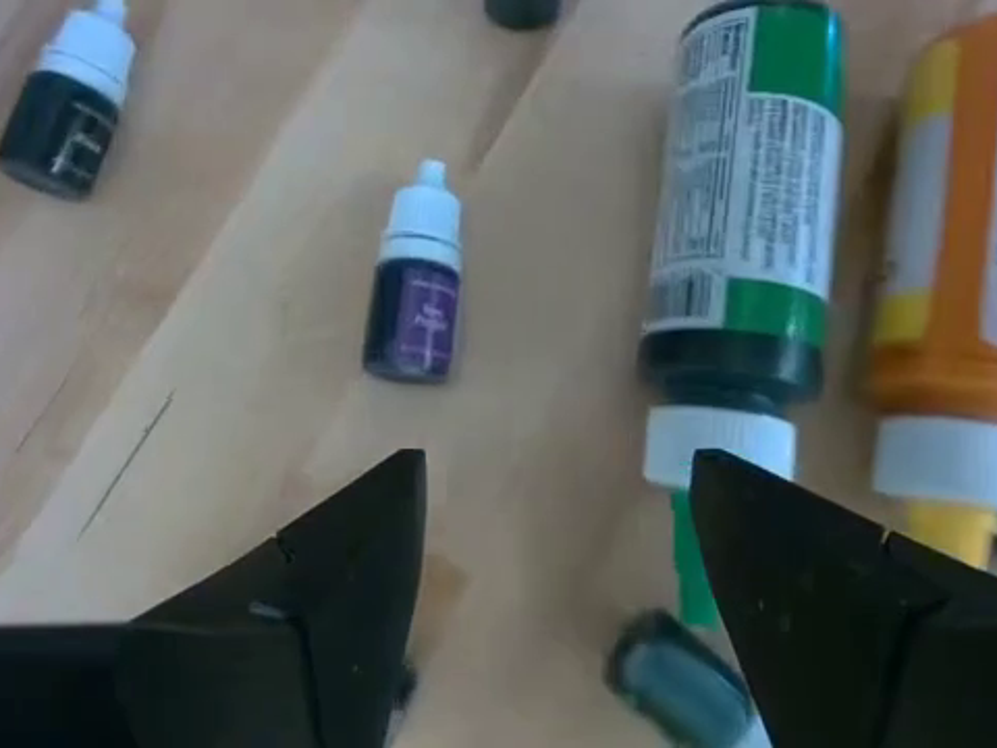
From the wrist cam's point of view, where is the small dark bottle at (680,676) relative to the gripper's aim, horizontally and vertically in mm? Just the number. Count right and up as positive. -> [+21, -41]
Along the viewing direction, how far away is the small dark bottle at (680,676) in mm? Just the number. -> 125
